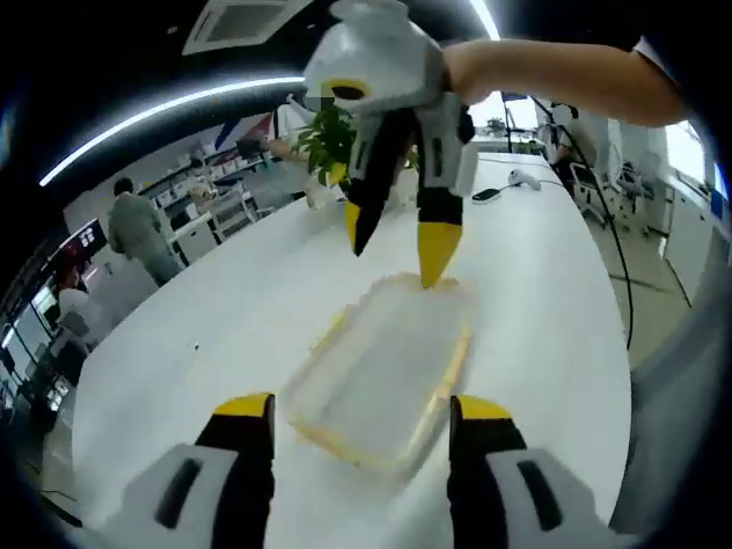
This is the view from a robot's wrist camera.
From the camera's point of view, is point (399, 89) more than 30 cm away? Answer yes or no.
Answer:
No.
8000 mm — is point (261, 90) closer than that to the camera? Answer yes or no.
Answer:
Yes.
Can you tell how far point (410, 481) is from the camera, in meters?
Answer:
Around 0.138 m.
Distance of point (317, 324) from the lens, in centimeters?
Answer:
Around 32.8 cm.
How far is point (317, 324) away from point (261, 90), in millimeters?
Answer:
Around 6006 mm.
